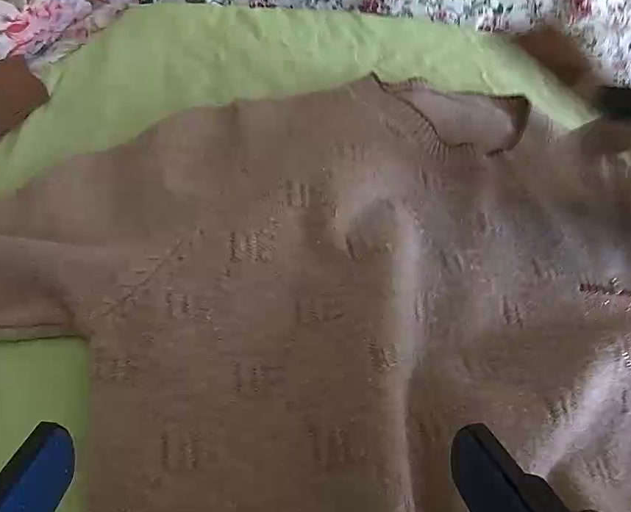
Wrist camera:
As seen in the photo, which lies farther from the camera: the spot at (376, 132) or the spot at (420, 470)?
The spot at (376, 132).
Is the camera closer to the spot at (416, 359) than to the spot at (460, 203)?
Yep.
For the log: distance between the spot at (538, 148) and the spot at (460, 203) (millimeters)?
Roughly 128 millimetres.
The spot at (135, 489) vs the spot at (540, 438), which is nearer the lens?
The spot at (135, 489).
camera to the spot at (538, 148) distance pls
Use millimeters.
Roughly 361 millimetres.
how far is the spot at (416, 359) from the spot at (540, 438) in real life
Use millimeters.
Roughly 75 millimetres.
